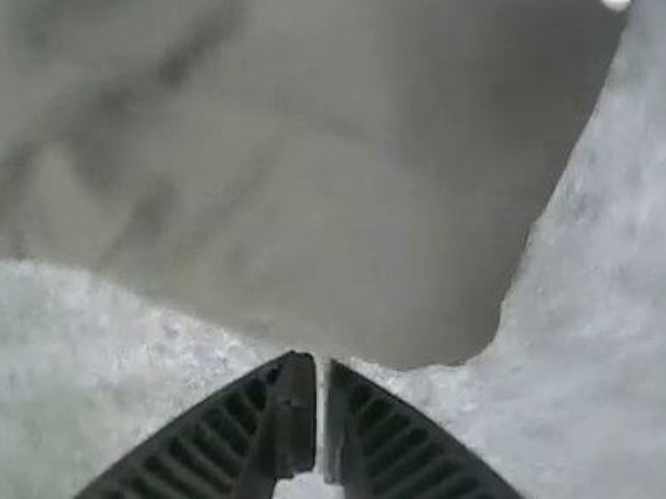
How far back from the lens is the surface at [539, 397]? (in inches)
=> 8.7
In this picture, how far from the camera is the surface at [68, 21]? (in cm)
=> 19.4
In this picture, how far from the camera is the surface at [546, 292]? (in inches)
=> 8.3
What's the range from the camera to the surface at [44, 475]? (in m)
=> 0.247
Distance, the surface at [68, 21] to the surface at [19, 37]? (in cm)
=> 1.3
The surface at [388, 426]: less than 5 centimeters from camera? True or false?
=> False.
